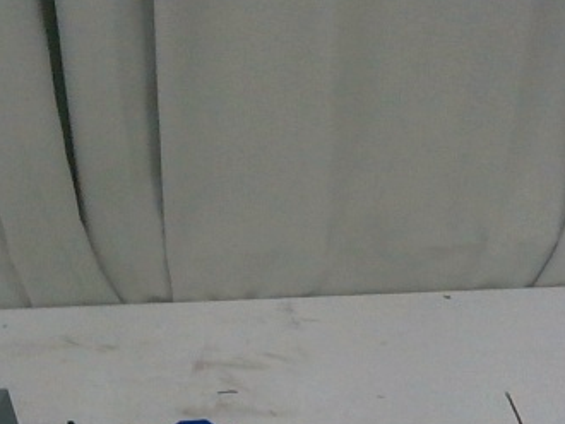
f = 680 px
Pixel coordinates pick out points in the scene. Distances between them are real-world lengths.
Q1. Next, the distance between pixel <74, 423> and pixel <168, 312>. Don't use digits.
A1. fifteen centimetres

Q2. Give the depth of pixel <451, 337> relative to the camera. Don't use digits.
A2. fifty-six centimetres

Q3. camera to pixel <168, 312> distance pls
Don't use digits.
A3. sixty-one centimetres

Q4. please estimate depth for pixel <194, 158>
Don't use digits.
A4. fifty-four centimetres

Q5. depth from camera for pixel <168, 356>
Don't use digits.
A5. fifty-five centimetres

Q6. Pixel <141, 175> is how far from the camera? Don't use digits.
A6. fifty-five centimetres

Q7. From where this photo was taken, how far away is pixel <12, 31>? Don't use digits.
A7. forty-eight centimetres

